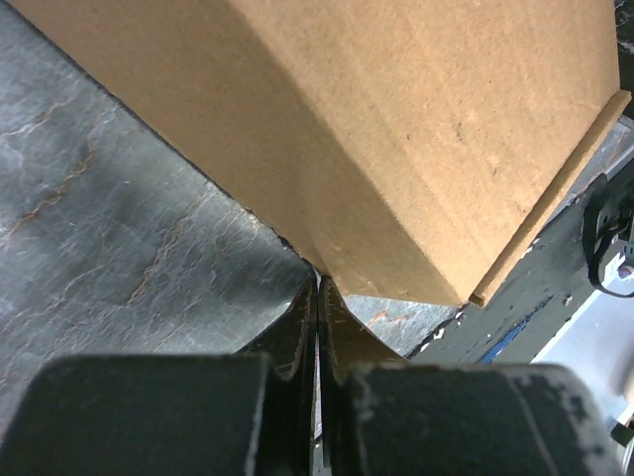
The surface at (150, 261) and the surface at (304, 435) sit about 3 inches from each other.
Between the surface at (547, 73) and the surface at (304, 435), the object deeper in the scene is the surface at (547, 73).
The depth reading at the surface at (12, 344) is 4 inches.
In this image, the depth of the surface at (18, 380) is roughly 4 inches.
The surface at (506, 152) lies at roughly 4 inches from the camera.
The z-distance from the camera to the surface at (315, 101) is 3 inches.
